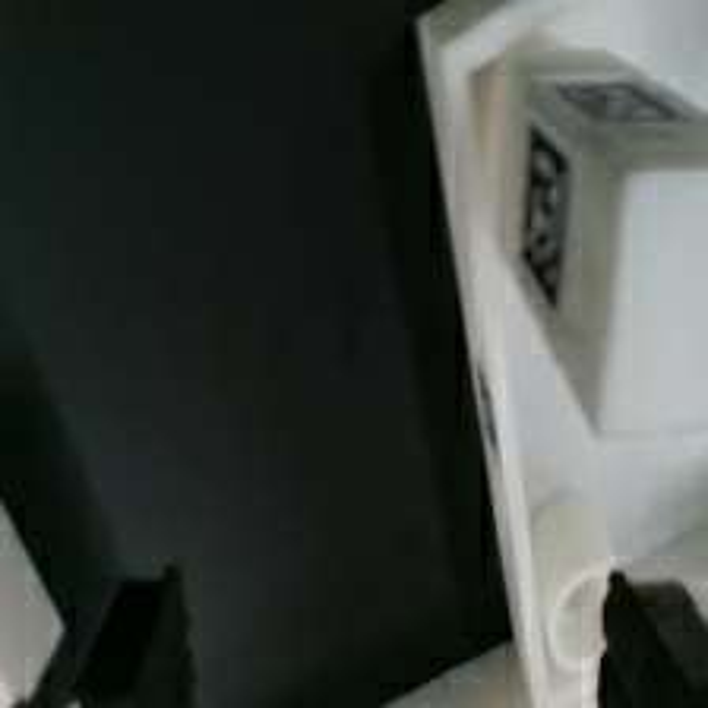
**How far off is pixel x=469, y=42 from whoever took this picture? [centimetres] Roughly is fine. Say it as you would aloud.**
fourteen centimetres

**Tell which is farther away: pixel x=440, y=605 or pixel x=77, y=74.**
pixel x=440, y=605

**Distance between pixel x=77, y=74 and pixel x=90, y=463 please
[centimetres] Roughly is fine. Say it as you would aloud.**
nine centimetres

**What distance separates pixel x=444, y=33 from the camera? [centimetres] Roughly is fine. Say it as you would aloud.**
fifteen centimetres

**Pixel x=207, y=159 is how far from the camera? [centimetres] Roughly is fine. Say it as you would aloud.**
seventeen centimetres

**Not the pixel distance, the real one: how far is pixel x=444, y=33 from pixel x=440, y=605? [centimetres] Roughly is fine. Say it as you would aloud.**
fourteen centimetres

